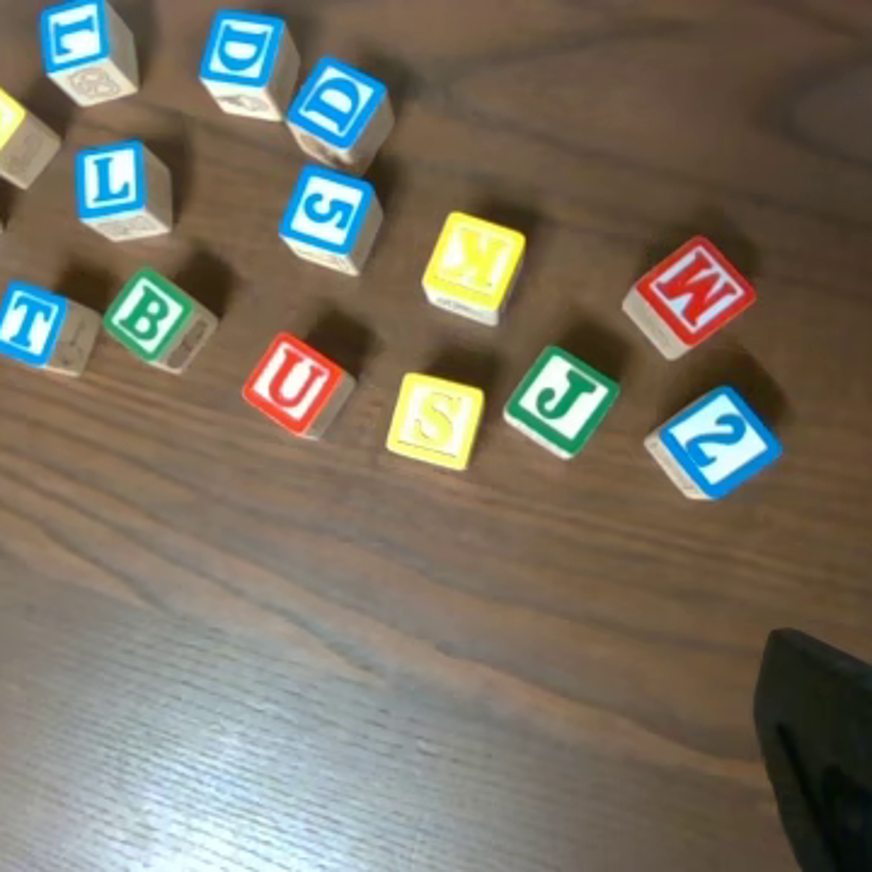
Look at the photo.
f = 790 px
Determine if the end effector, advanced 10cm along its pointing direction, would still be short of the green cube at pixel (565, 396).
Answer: yep
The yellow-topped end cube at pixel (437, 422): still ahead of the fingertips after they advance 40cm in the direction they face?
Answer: nope
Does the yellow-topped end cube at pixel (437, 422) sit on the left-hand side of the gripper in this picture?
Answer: nope
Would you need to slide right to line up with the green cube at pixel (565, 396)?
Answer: yep
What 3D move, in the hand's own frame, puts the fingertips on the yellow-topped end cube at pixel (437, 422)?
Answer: right 3.8cm, down 4.5cm, forward 19.2cm
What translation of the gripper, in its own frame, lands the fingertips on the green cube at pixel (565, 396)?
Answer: right 8.3cm, down 3.3cm, forward 18.7cm
